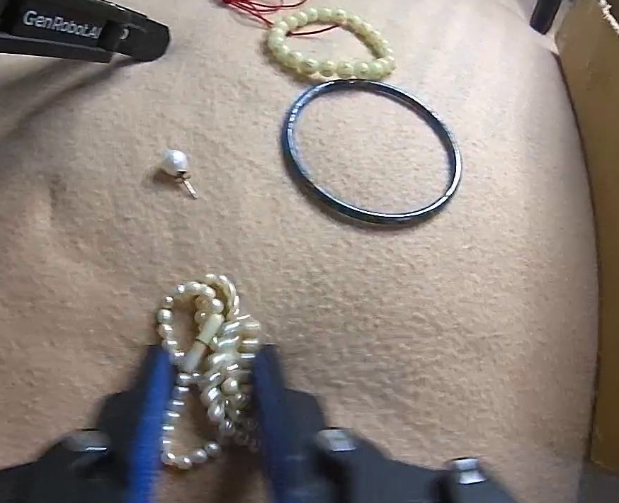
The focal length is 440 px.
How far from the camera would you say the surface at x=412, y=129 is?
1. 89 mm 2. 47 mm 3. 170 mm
3.
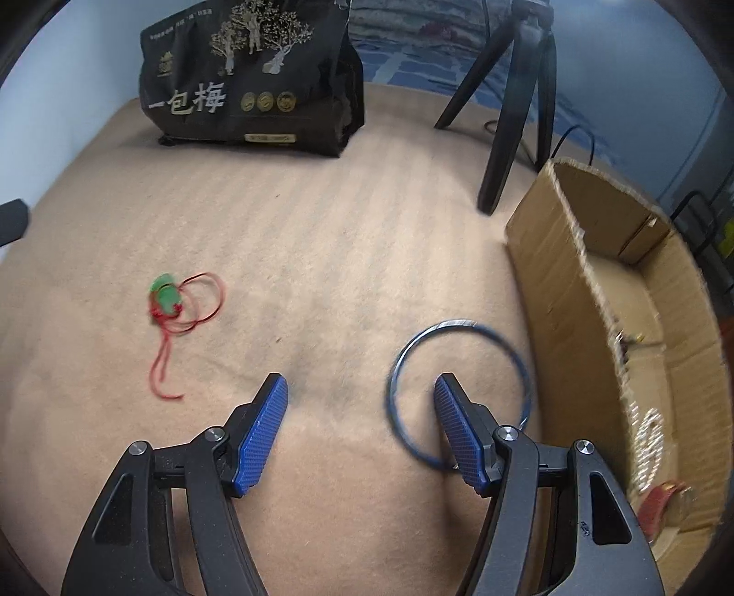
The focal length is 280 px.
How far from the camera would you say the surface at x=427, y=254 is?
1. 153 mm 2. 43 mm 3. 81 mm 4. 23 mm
1.
